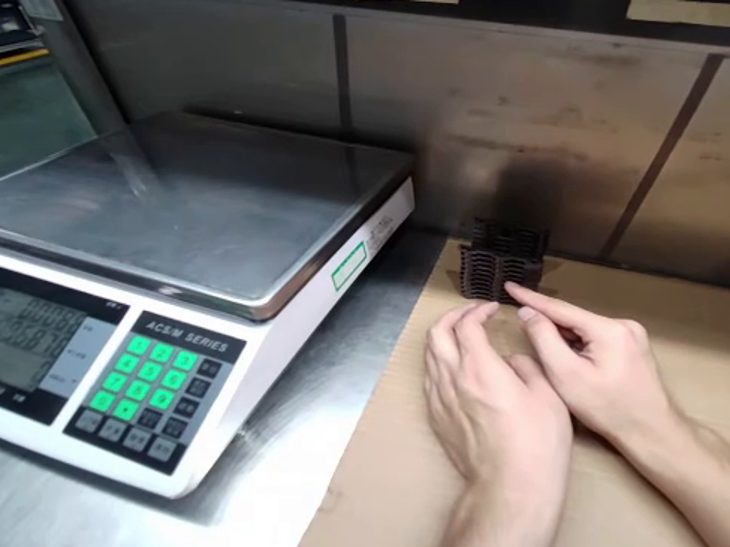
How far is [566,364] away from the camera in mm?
298

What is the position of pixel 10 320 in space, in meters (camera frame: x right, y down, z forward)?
(-0.214, 0.033, 0.346)

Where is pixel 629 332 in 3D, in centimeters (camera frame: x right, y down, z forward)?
(16.8, 5.0, 29.6)

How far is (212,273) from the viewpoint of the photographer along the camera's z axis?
0.966 ft

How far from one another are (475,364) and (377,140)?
258mm

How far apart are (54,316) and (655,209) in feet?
1.458

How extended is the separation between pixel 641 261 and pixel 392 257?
0.239 m

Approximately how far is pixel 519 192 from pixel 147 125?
15.53 inches

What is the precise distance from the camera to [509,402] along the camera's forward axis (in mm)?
290

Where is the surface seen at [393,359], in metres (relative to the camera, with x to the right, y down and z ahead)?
(0.025, 0.083, 0.384)

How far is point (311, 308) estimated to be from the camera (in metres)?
0.334

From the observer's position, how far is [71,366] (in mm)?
325

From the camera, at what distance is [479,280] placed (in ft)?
1.286

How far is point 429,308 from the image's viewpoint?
0.413 m

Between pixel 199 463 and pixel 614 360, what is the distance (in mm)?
241

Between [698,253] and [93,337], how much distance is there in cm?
46.3

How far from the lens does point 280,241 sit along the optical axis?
30.8 centimetres

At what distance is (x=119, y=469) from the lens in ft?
0.989
